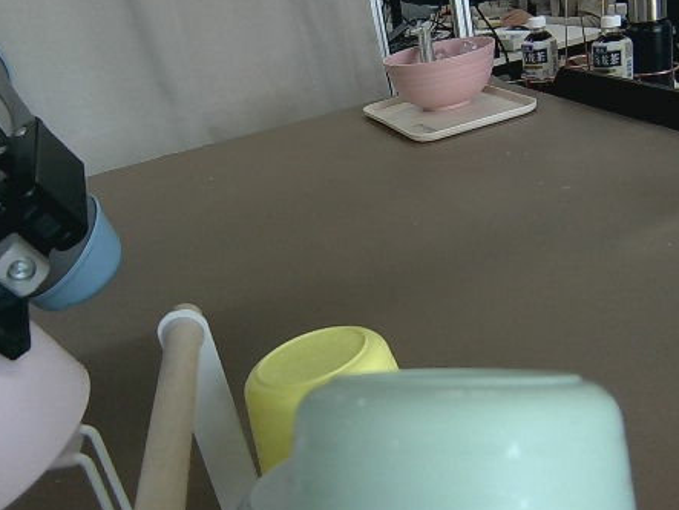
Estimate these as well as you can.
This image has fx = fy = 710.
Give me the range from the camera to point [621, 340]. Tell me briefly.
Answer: The z-distance from the camera to point [621, 340] is 50.3 cm.
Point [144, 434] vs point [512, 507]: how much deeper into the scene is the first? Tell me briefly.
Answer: The range offset of point [144, 434] beyond point [512, 507] is 44.6 cm.
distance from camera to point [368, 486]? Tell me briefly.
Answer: Point [368, 486] sits 10.0 cm from the camera.
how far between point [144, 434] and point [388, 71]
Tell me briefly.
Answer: Measured in 3D, the distance from point [144, 434] to point [388, 71] is 83.8 cm.
